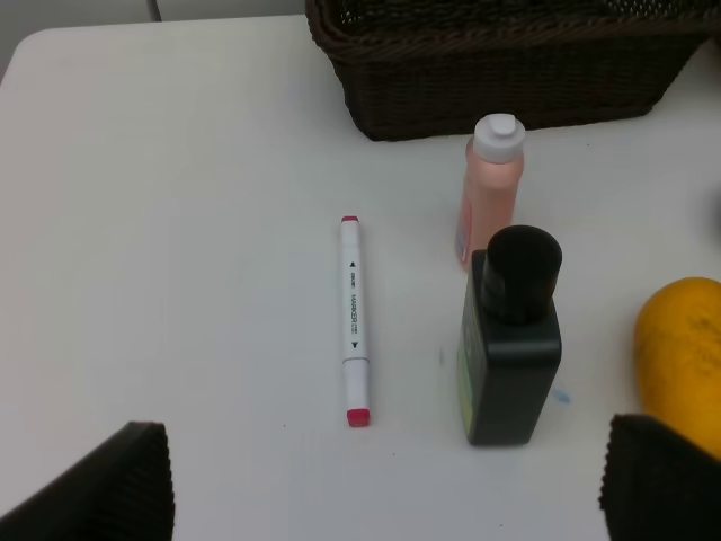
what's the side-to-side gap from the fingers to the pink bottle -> right 2.7 in
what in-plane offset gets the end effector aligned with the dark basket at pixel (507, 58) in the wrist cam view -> right 3.7 in, up 1.1 in
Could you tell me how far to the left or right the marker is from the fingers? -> left 0.3 in
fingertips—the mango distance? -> about 11.0 in
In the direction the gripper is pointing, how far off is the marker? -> about 10.6 in
